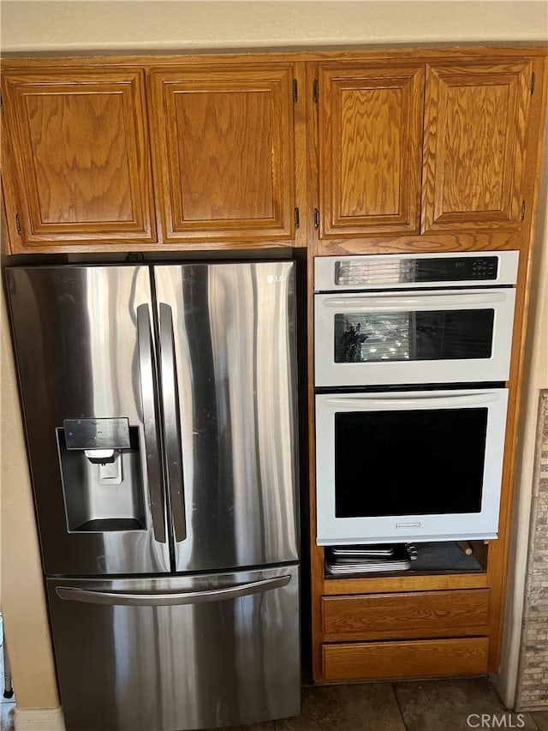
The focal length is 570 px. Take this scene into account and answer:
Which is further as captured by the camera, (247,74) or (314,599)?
(314,599)

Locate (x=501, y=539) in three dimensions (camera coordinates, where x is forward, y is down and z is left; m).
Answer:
(2.07, 0.64, -0.83)

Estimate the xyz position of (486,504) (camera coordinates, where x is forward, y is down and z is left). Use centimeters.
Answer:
(202, 49, -76)

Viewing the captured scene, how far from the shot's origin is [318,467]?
1978mm

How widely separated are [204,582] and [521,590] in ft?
3.75

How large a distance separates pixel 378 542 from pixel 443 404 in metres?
0.57

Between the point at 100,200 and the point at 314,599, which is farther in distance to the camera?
the point at 314,599

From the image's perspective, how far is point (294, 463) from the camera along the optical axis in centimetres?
192

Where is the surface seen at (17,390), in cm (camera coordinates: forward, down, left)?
(185, 8, 84)

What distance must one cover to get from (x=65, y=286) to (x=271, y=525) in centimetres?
103

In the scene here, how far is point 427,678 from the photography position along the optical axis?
7.28 ft

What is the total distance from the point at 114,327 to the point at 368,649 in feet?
4.99

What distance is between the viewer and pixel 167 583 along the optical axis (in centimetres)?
194

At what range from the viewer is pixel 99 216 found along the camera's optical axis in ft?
5.86

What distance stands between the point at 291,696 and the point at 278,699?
0.05 m

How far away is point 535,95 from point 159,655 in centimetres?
222

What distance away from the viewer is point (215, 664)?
201cm

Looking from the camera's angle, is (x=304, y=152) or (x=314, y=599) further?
(x=314, y=599)

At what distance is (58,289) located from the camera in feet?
5.71

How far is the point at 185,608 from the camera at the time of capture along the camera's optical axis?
195cm

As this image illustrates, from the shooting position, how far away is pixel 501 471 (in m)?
1.99
